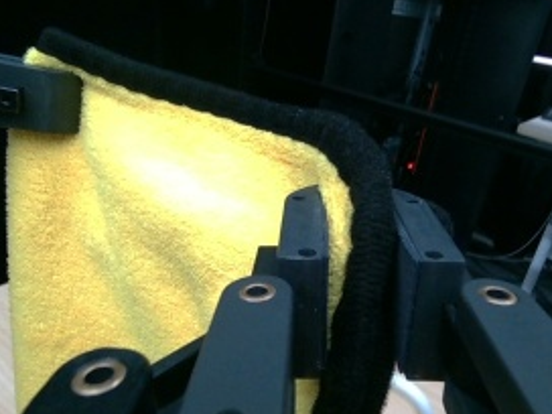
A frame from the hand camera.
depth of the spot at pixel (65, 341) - 16.9 centimeters
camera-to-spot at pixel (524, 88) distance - 133.1 centimeters
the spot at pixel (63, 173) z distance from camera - 17.1 centimeters
